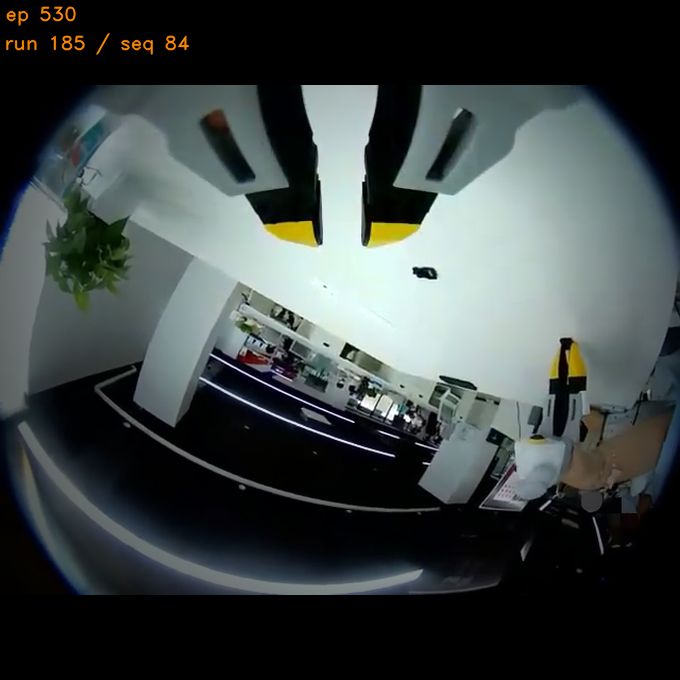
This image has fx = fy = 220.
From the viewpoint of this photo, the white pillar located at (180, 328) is 2.36 meters away.
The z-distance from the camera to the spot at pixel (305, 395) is 4.71 meters.
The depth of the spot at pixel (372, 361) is 3.31 meters.
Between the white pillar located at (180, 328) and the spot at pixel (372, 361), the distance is 2.77 meters.
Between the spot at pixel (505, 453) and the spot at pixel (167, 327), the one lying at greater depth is the spot at pixel (505, 453).
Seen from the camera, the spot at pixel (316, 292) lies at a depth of 0.64 meters.
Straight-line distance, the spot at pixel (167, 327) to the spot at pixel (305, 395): 3.16 meters.
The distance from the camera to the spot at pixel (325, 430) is 4.67 meters.
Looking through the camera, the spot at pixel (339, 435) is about 4.69 meters away.
